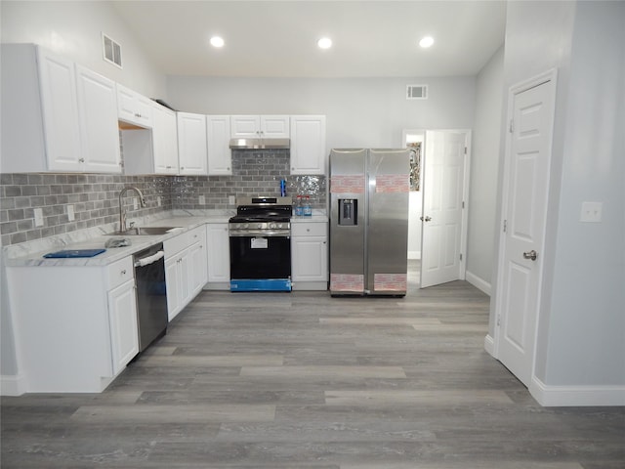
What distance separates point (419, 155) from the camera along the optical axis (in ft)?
22.9

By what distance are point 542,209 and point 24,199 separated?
11.6ft

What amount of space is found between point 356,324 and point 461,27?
3.51 metres

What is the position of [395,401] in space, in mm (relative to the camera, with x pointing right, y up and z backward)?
(549, -1107, -2484)

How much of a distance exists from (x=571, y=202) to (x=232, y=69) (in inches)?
171

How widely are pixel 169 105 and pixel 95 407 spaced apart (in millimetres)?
3878

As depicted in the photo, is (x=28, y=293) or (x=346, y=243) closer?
(x=28, y=293)

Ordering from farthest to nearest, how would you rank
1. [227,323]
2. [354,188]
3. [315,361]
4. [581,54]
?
[354,188]
[227,323]
[315,361]
[581,54]

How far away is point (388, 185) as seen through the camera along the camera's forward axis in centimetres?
457

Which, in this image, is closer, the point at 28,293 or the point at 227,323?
the point at 28,293

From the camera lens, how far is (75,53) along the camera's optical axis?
125 inches

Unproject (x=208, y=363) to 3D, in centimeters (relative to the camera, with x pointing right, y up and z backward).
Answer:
(-83, -104, -300)

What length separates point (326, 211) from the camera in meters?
5.36

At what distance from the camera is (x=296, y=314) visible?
412 centimetres

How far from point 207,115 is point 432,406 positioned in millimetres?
4295

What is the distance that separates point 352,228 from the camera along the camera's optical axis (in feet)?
15.2

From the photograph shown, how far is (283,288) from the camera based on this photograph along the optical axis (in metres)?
4.86

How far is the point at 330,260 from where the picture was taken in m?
4.80

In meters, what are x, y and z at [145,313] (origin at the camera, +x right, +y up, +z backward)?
(-1.36, -0.64, -3.02)

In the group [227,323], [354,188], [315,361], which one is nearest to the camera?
[315,361]

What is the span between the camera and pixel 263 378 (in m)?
2.77

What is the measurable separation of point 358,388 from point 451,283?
10.5 ft

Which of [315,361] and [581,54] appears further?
[315,361]
